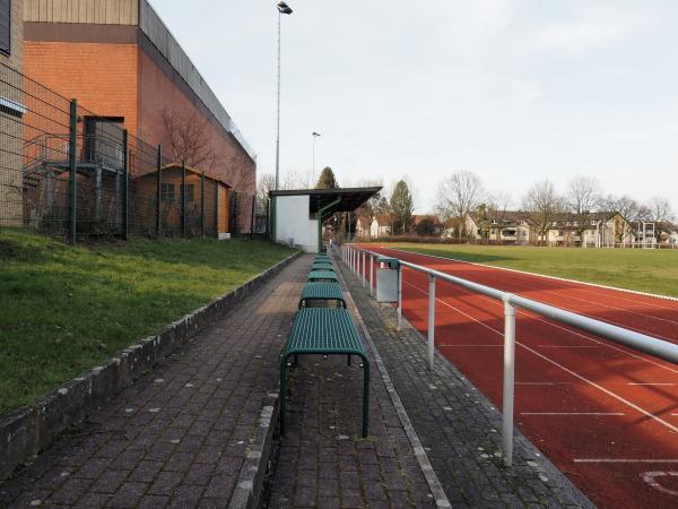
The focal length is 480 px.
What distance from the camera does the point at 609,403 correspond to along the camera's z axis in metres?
4.54

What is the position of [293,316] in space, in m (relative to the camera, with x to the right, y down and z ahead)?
(-0.76, 1.03, 7.99)

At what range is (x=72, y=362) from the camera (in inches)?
143

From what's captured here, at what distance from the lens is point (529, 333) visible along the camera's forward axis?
771 centimetres

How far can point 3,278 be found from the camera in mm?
5516

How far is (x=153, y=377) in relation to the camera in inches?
169

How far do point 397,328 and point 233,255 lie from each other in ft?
33.3

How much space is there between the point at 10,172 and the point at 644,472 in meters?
13.4

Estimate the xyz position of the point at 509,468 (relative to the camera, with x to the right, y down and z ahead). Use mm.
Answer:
(1101, 1386, 3105)

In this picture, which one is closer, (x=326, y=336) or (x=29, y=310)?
(x=326, y=336)

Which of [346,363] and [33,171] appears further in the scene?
[33,171]

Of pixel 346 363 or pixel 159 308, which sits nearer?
pixel 346 363

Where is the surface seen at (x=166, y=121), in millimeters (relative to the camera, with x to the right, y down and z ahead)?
(-9928, -7649, 27641)

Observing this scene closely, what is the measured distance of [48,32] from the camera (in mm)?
23672

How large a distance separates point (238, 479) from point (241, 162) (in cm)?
5088

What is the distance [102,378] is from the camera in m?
3.57

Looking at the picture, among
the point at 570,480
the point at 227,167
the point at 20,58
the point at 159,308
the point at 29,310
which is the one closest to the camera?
the point at 570,480

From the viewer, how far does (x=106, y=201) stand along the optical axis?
10.7m

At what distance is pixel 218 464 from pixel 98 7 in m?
27.3

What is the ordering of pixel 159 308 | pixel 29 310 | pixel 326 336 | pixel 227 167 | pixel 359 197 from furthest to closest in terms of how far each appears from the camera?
pixel 227 167
pixel 359 197
pixel 159 308
pixel 29 310
pixel 326 336

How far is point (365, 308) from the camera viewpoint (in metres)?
9.95

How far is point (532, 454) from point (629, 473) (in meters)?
0.59

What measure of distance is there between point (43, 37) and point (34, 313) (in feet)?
82.2
